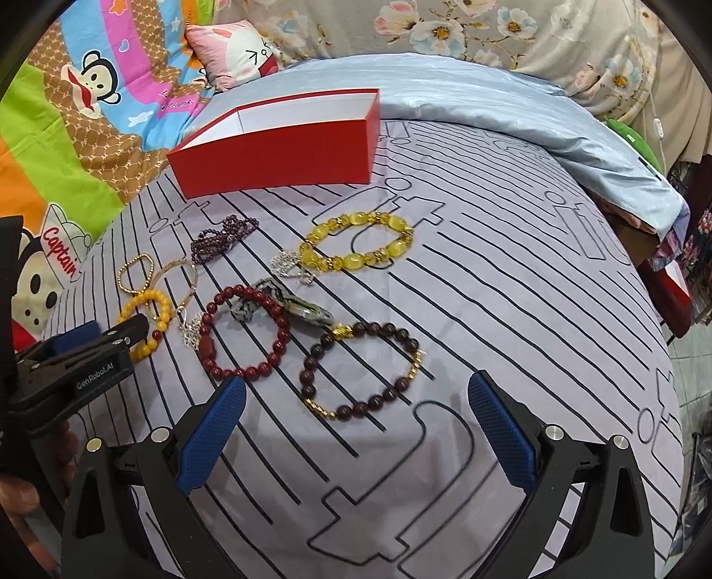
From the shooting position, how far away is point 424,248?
192mm

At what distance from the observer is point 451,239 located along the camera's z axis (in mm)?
195

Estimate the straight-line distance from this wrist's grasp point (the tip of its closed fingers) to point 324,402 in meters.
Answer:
0.024

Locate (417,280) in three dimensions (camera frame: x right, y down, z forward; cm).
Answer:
(3.9, -1.2, 17.5)

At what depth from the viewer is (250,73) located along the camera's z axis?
695mm

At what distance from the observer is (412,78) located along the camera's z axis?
517 mm

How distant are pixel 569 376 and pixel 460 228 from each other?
0.446 feet

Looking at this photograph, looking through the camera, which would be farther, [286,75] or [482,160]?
[286,75]

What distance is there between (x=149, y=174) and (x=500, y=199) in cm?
56.7

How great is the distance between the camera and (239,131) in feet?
1.164

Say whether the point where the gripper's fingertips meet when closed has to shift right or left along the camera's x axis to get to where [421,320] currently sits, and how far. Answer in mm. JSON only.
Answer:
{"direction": "right", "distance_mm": 36}

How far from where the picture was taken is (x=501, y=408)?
3.22 inches

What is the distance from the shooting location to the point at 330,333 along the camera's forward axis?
15.1cm

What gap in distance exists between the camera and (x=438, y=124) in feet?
1.163

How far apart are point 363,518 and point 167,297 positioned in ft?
0.668

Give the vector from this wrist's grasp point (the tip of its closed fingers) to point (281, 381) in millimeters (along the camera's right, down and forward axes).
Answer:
(-43, 8, 13)

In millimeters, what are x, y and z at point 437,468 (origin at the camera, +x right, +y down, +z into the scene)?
(38, 79, 108)

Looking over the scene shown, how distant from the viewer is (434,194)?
232 mm

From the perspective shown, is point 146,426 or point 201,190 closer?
point 146,426

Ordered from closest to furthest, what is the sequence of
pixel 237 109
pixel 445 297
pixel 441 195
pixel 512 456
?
pixel 512 456 → pixel 445 297 → pixel 441 195 → pixel 237 109

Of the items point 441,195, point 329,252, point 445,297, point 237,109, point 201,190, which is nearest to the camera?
point 445,297

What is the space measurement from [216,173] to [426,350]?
0.267 metres

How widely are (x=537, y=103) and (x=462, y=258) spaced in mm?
710

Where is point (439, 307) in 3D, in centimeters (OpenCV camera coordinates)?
(4.9, 0.4, 16.1)

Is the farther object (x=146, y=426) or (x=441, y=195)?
(x=441, y=195)

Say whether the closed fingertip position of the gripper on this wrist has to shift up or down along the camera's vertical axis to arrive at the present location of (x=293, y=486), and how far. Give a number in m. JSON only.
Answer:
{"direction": "down", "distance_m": 0.052}
